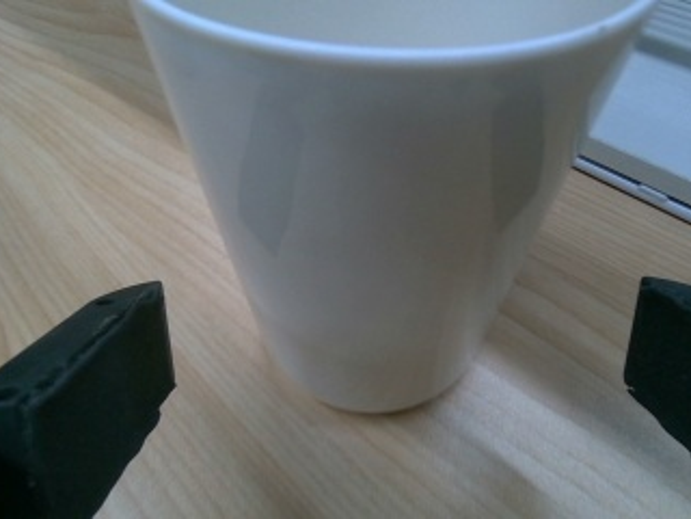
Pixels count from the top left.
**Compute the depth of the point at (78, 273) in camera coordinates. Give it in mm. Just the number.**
155

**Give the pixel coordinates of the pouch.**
not in frame

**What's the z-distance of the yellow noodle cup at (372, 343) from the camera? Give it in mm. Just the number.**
not found

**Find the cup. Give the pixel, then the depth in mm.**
(387, 195), 65 mm

